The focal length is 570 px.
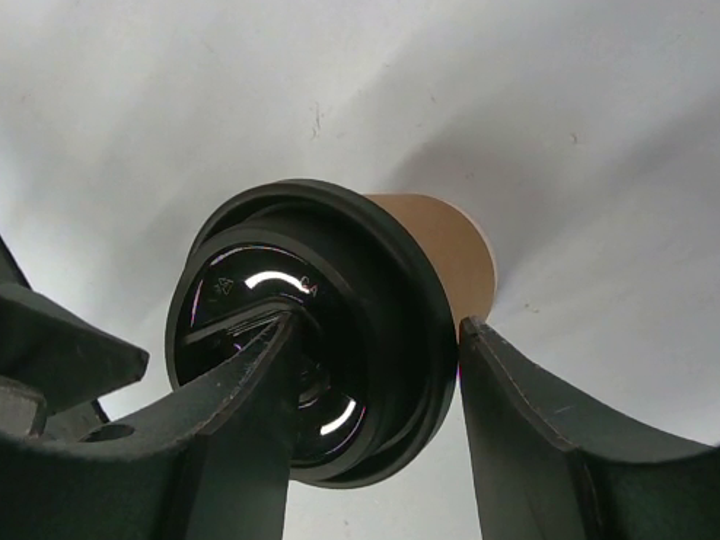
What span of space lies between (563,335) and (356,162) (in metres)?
0.111

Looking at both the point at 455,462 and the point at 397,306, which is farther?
the point at 455,462

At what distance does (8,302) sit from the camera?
24.0cm

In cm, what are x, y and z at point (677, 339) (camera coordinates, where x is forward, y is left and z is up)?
(19.4, -11.1, -2.5)

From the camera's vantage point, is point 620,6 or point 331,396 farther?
point 620,6

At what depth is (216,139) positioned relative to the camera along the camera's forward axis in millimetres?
282

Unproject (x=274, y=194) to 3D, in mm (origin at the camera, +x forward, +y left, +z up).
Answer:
(154, 23, 20)

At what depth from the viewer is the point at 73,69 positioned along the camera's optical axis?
0.325m

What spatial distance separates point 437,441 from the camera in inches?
10.04

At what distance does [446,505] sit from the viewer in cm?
26.0

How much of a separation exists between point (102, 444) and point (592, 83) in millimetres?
185

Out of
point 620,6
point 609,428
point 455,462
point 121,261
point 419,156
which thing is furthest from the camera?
point 121,261

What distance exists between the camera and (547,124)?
20.1 cm

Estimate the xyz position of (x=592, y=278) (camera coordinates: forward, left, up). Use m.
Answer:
(0.204, -0.085, -0.003)

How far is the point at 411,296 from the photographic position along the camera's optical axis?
14.0 cm

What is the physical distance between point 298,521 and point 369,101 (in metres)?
0.224

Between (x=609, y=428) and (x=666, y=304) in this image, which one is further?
(x=666, y=304)

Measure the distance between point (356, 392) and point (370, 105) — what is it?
13.5cm

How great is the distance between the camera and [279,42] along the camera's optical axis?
0.825 ft

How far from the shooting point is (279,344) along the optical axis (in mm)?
120

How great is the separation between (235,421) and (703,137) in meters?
0.172

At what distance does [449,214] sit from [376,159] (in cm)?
4.3

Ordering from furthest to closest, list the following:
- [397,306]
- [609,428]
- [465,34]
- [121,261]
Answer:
[121,261] > [465,34] > [397,306] > [609,428]
